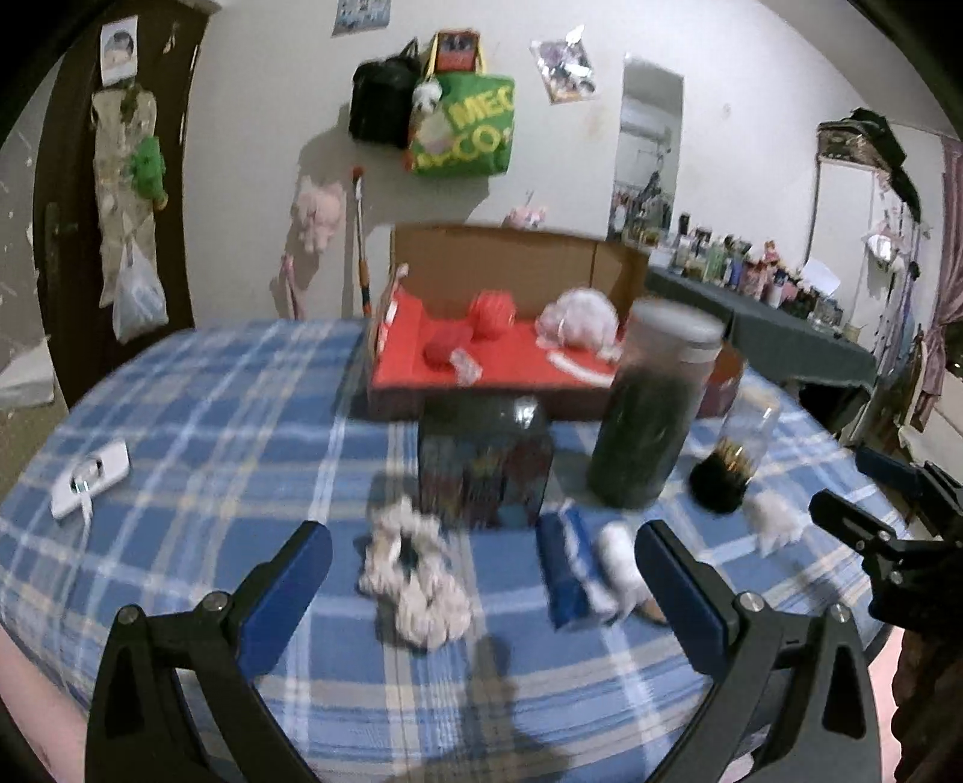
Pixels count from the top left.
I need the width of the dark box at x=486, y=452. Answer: 6.7cm.
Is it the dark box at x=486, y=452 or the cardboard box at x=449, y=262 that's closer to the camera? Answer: The dark box.
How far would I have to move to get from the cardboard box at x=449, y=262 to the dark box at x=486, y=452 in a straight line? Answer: 36.9cm.
